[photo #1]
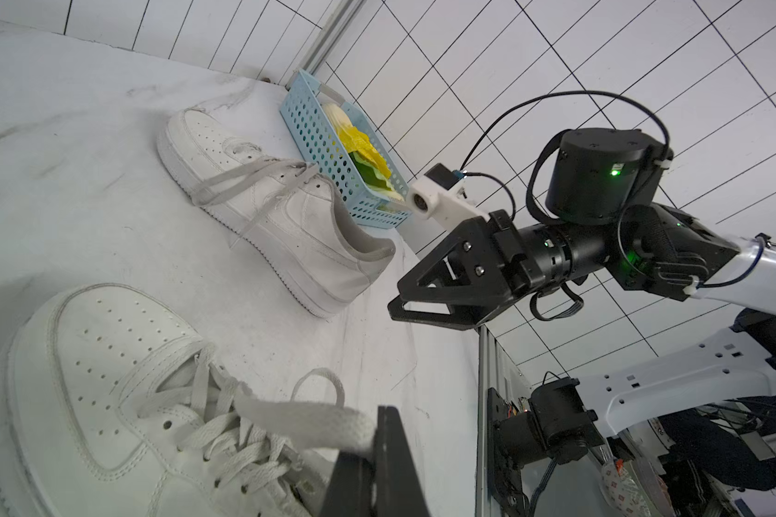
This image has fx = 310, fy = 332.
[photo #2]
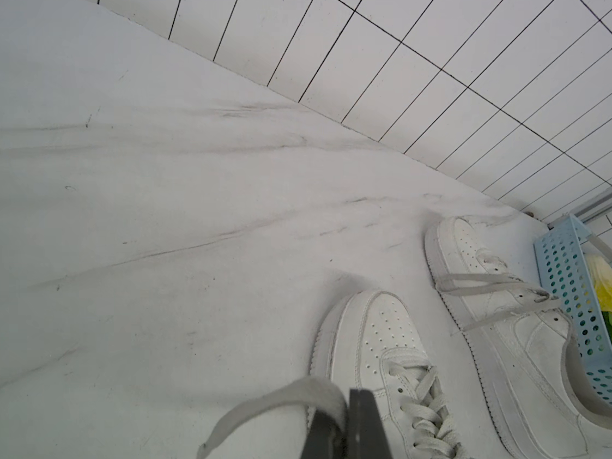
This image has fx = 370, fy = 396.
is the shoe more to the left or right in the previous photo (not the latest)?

left

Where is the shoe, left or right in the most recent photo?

right

